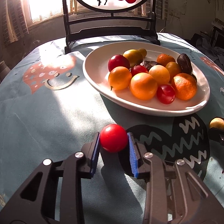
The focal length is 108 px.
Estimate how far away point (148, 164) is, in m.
0.071
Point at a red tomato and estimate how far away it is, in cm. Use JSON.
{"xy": [113, 137], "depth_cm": 10.3}
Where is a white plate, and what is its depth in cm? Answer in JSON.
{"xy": [99, 75], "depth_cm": 19.0}
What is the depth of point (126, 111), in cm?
14.8
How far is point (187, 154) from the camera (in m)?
0.106
